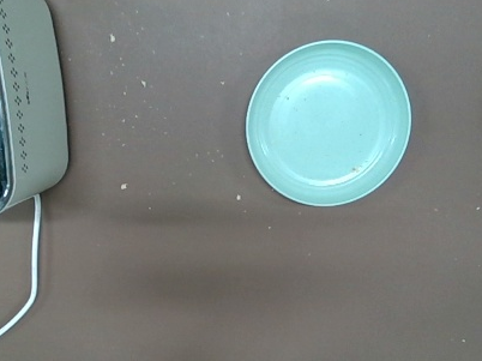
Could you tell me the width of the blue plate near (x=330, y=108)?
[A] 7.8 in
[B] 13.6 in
A
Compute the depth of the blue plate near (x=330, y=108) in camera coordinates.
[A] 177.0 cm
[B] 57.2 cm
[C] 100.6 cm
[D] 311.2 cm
B
